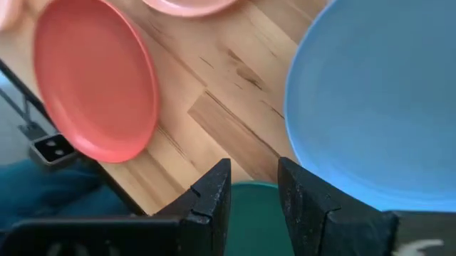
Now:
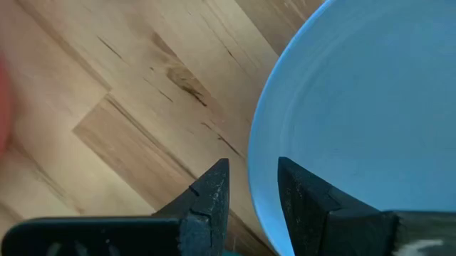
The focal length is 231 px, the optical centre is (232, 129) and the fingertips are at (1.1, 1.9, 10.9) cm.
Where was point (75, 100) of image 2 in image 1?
[189, 94]
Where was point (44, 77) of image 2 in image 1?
[173, 83]
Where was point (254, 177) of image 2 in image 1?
[292, 130]
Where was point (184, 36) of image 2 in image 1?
[245, 48]
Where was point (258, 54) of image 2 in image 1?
[291, 52]
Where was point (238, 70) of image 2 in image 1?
[279, 64]
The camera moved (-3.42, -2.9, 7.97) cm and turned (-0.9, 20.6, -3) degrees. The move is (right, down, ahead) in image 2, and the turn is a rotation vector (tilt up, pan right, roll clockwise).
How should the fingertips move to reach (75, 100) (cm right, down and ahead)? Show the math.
In image 1: (189, 94)
Lens distortion: small
Corrected for the turn = (189, 94) rotated by (0.9, -20.6, 3) degrees = (95, 80)
Disparity in x = 95 - 75 = 20 px
Pixels from centre = 95 - 232 = -137 px
Depth = (focal length × move right - pixels from centre × move ahead) / disparity = (231 × (-3.42) - (-137) × 7.97) / 20 = (-790.02 - (-1091.89)) / 20 = 301.87 / 20 = 15.1 cm
Right of the camera = (x - centre x) × depth / focal length = (75 - 232) × 15.1 / 231 = -10.3 cm
Down from the camera = (y - centre y) × depth / focal length = (100 - 129) × 15.1 / 231 = -1.9 cm
From the fingertips = (right, down, depth) - fingertips = (-10.3, -1.9, 15.1) - (1.1, 1.9, 10.9) = (-11.4, -3.8, 4.2) cm
Between the fingers? no
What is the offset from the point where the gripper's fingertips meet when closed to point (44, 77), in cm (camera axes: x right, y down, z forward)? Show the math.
In image 1: (173, 83)
Lens distortion: small, but the shift is too small to rely on once the turn is undone
Depth ≈ 14.4 cm
Right of the camera ≈ -11.9 cm
Down from the camera ≈ -3.2 cm
From the fingertips = (right, down, depth) - fingertips = (-11.9, -3.2, 14.4) - (1.1, 1.9, 10.9) = (-13.0, -5.1, 3.5) cm
Between the fingers? no
